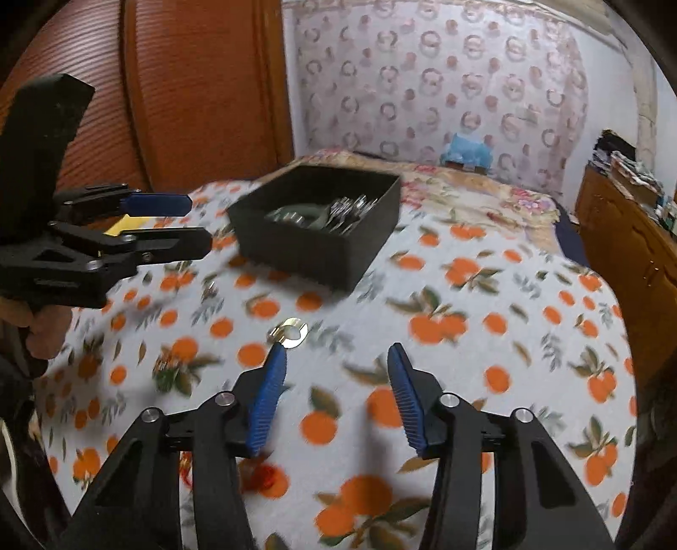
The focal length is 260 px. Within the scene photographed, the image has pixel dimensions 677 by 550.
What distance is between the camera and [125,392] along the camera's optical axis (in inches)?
5.66

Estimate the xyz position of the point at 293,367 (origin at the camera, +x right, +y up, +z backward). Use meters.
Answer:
(-0.029, -0.054, -0.165)

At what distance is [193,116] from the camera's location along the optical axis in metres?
0.759

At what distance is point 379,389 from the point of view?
15.0 cm

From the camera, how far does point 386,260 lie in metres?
0.236

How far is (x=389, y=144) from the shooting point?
72.95 inches

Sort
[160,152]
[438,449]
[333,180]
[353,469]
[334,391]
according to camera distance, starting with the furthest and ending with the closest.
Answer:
[160,152] → [333,180] → [334,391] → [353,469] → [438,449]

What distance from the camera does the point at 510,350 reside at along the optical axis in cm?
15.5

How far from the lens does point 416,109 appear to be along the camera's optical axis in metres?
1.572

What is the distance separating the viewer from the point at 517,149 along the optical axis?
4.509ft

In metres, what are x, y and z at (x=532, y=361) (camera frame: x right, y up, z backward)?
(0.143, -0.056, -0.145)

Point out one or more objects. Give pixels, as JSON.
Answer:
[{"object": "wooden door", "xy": [169, 85]}]

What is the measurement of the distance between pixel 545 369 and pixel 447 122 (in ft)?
6.603

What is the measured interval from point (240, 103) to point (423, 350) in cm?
128.3

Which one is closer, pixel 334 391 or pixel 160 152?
pixel 334 391

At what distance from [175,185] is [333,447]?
1.046 meters

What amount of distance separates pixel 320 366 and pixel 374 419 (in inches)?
1.94

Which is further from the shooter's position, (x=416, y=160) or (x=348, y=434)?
(x=416, y=160)
